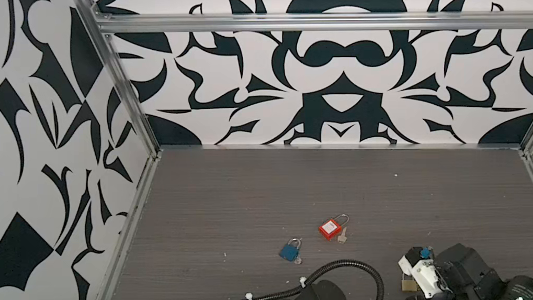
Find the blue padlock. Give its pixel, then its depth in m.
(290, 251), 0.998 m
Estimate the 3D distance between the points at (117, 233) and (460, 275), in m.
0.920
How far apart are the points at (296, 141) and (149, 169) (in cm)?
47.0
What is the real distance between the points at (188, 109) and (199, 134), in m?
0.100
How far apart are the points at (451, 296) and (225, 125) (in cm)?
85.7
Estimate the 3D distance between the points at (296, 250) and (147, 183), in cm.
54.0
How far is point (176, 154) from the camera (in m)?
1.238
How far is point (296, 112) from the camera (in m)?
1.197
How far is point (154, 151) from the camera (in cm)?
126.6
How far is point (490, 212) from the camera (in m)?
1.108
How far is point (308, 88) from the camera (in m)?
1.124
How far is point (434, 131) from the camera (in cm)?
124.7
